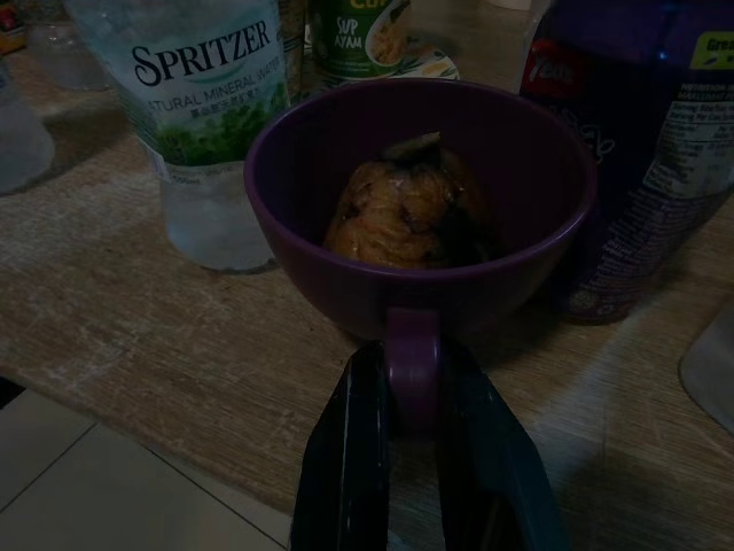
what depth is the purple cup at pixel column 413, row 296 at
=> about 98 mm
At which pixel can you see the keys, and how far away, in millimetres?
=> no keys in view
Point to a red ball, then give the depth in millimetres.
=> not in view
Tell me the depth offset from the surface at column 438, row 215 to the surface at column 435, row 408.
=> about -52 mm
